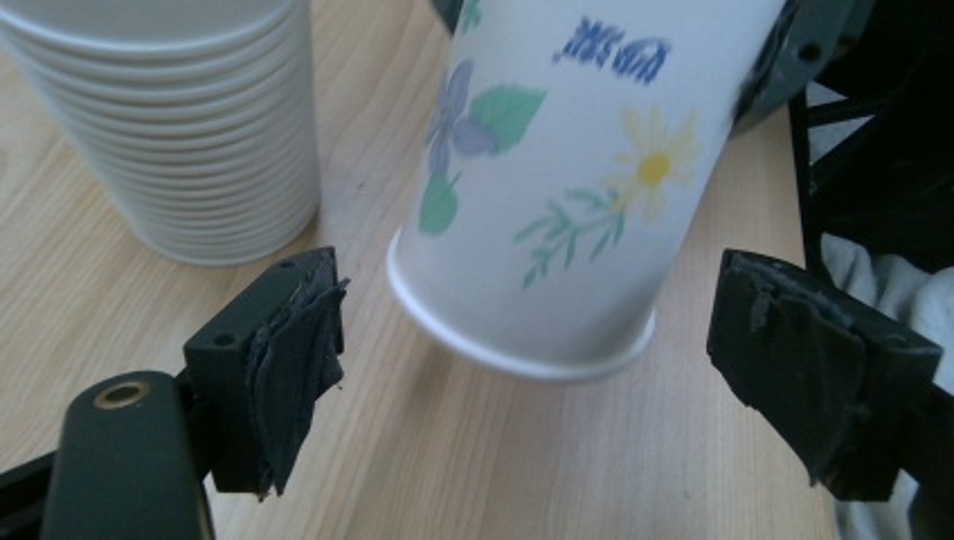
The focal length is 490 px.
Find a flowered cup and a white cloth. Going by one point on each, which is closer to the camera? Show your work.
Flowered cup: at (581, 124), depth ≈ 8.0 cm
White cloth: at (910, 293), depth ≈ 25.7 cm
Depths: 8.0 < 25.7
Closer to the camera: flowered cup
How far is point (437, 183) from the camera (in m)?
0.095
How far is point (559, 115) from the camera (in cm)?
8.0
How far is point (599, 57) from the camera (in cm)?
7.6
